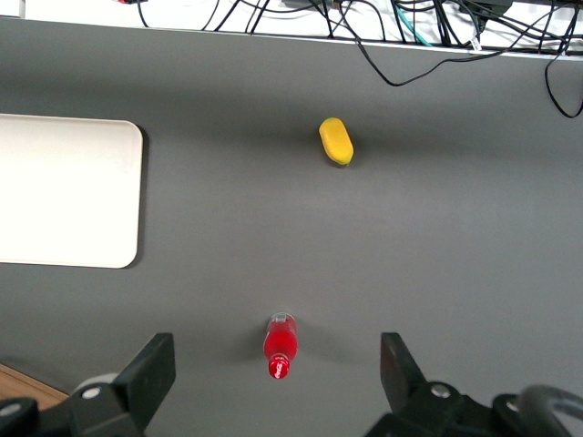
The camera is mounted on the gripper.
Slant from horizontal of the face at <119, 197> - 0 deg
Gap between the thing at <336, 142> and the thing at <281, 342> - 28.4 centimeters
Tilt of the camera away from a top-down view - 1 deg
